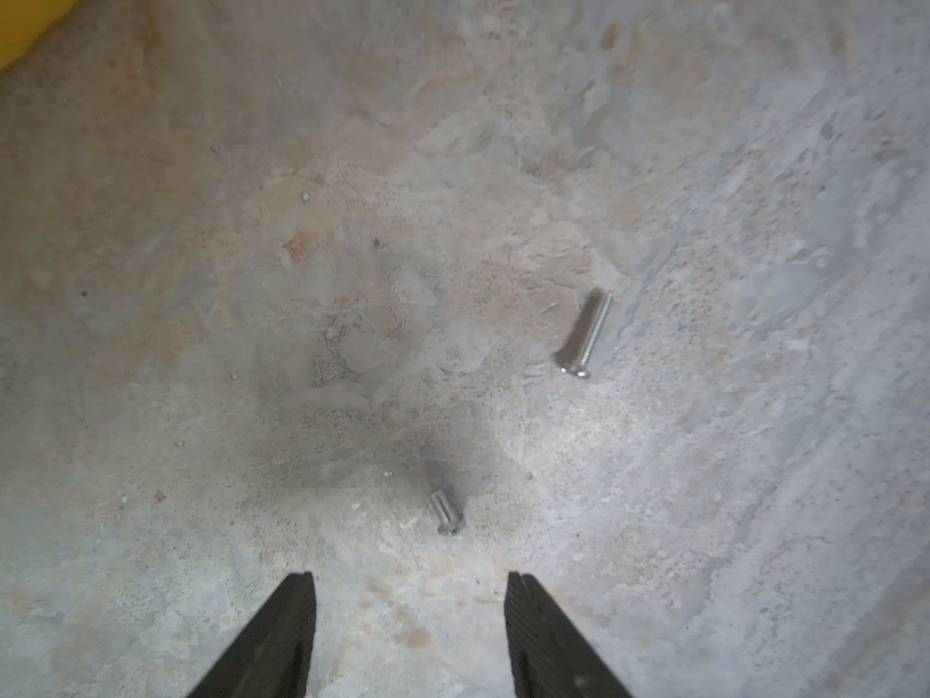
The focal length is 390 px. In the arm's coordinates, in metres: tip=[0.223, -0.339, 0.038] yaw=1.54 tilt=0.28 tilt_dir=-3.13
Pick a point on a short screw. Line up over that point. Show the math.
Short screw: pixel (446, 512)
Where the gripper would land: (414, 527)
Gap right in the image ≈ 0.010 m
Gap up in the image ≈ 0.005 m
Image right, in the arm's axes = (cos(yaw), sin(yaw)) = (cos(1.54), sin(1.54)) = (0.031, 1.000)
Image up, in the arm's axes = (-sin(yaw), cos(yaw)) = (-1.000, 0.031)
Move = gap right × image right + gap up × image up = 0.010 × (0.031, 1.000) + 0.005 × (-1.000, 0.031) = (-0.005, 0.010) m
Target = tip + move = (0.223, -0.339) + (-0.005, 0.010) = (0.218, -0.329) m
Length of the move = √((-0.005)² + 0.010²) = 0.011 m
Lined up to begin with (within 0.02 m)? 0.011 < 0.02, so yes
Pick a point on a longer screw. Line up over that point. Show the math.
Longer screw: pixel (585, 333)
Where the gripper would land: (414, 527)
Gap right in the image ≈ 0.046 m
Gap up in the image ≈ 0.055 m
Image right, in the arm's axes = (cos(yaw), sin(yaw)) = (cos(1.54), sin(1.54)) = (0.031, 1.000)
Image up, in the arm's axes = (-sin(yaw), cos(yaw)) = (-1.000, 0.031)
Move = gap right × image right + gap up × image up = 0.046 × (0.031, 1.000) + 0.055 × (-1.000, 0.031) = (-0.054, 0.048) m
Target = tip + move = (0.223, -0.339) + (-0.054, 0.048) = (0.169, -0.291) m
Length of the move = √((-0.054)² + 0.048²) = 0.072 m
Lined up to begin with (within 0.02 m)? 0.072 ≥ 0.02, so no
